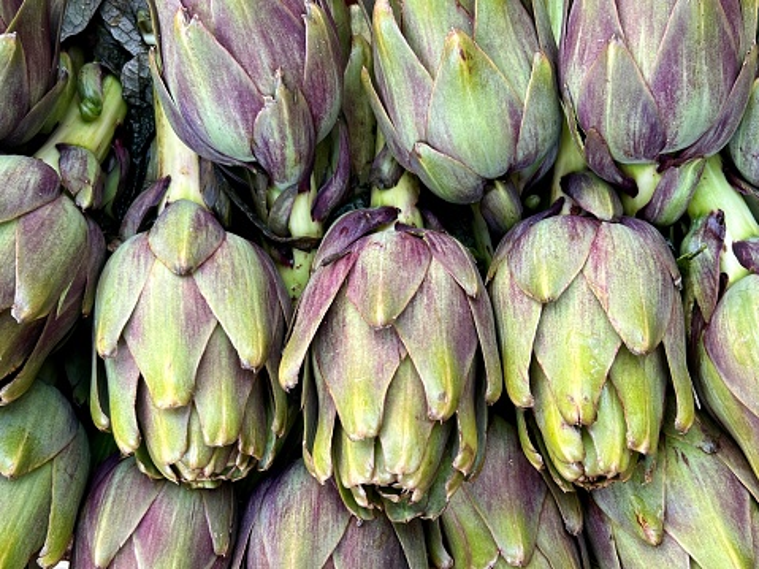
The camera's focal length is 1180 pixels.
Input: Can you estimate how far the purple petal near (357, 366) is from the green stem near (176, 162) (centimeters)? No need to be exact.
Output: They're about 12 centimeters apart.
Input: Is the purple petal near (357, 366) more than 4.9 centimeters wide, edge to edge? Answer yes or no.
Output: No
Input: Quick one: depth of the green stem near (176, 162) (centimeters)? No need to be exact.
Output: Somewhere near 47 centimeters.
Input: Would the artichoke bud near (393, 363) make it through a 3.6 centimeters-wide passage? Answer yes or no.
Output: No
